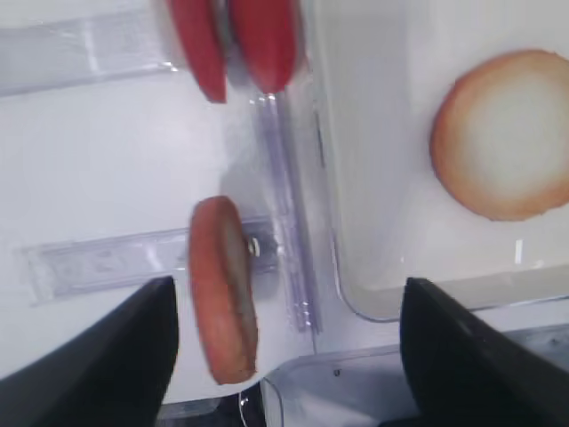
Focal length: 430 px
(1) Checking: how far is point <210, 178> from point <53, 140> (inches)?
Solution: 3.7 inches
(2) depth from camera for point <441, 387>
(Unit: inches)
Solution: 3.7 inches
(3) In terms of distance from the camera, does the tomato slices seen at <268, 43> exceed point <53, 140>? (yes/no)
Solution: no
